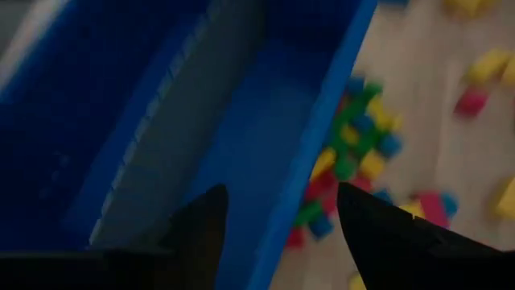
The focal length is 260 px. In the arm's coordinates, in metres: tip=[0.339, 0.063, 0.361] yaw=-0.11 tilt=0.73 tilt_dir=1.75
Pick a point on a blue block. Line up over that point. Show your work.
Blue block: at (320, 225)
Going straight down, the gripper lands at: (320, 229)
Gap right in the picture ≈ 0.001 m
Gap up in the picture ≈ 0.007 m
Picture right, in the arm's axes = (cos(yaw), sin(yaw)) = (cos(-0.11), sin(-0.11)) = (0.994, -0.110)
Picture up, in the arm's axes = (-sin(yaw), cos(yaw)) = (0.110, 0.994)
Move = gap right × picture right + gap up × picture up = 0.001 × (0.994, -0.110) + 0.007 × (0.110, 0.994) = (0.002, 0.007) m
New position = tip + move = (0.339, 0.063) + (0.002, 0.007) = (0.341, 0.070) m
Length of the move = √(0.002² + 0.007²) = 0.007 m
Lined up to begin with (within 0.02 m)? 0.007 < 0.02, so yes
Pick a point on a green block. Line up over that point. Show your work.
Green block: at (311, 209)
Going straight down, the gripper lands at: (320, 229)
Gap right in the picture ≈ -0.011 m
Gap up in the picture ≈ 0.034 m
Picture right, in the arm's axes = (cos(yaw), sin(yaw)) = (cos(-0.11), sin(-0.11)) = (0.994, -0.110)
Picture up, in the arm's axes = (-sin(yaw), cos(yaw)) = (0.110, 0.994)
Move = gap right × picture right + gap up × picture up = -0.011 × (0.994, -0.110) + 0.034 × (0.110, 0.994) = (-0.007, 0.035) m
New position = tip + move = (0.339, 0.063) + (-0.007, 0.035) = (0.332, 0.098) m
Length of the move = √((-0.007)² + 0.035²) = 0.036 m
Lined up to begin with (within 0.02 m)? 0.036 ≥ 0.02, so no
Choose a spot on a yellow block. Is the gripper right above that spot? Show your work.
Yellow block: at (326, 159)
Going straight down, the gripper lands at: (320, 229)
Gap right in the picture ≈ 0.020 m
Gap up in the picture ≈ 0.119 m
Picture right, in the arm's axes = (cos(yaw), sin(yaw)) = (cos(-0.11), sin(-0.11)) = (0.994, -0.110)
Picture up, in the arm's axes = (-sin(yaw), cos(yaw)) = (0.110, 0.994)
Move = gap right × picture right + gap up × picture up = 0.020 × (0.994, -0.110) + 0.119 × (0.110, 0.994) = (0.033, 0.116) m
New position = tip + move = (0.339, 0.063) + (0.033, 0.116) = (0.372, 0.179) m
Length of the move = √(0.033² + 0.116²) = 0.121 m
Lined up (within 0.02 m)? 0.121 ≥ 0.02, so no
